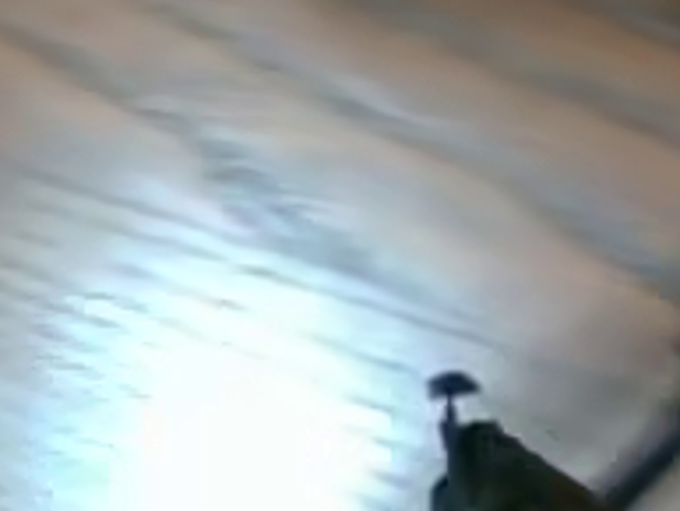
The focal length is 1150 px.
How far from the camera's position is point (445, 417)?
0.562 feet

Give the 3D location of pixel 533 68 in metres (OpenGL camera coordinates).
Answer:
(0.024, 0.024, -0.154)

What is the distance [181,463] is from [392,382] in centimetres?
3.6

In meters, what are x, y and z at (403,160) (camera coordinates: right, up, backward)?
(0.008, 0.013, -0.160)

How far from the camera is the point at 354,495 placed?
178 millimetres

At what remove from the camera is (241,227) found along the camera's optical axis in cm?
16.8

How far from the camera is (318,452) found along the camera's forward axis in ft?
0.58

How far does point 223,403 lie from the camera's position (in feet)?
0.58

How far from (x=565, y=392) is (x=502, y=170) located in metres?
0.03

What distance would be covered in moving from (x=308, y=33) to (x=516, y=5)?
26mm

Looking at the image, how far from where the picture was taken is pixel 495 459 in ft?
0.31

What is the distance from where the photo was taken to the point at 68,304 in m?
0.18

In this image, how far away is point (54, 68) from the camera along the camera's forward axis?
0.17 m

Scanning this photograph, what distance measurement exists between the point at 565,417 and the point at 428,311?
2.2 centimetres

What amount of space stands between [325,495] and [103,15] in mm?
78

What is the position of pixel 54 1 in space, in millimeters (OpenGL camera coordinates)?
(-41, 37, -162)

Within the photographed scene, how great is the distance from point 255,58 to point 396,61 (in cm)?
1.9

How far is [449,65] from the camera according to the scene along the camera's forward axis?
0.509 feet
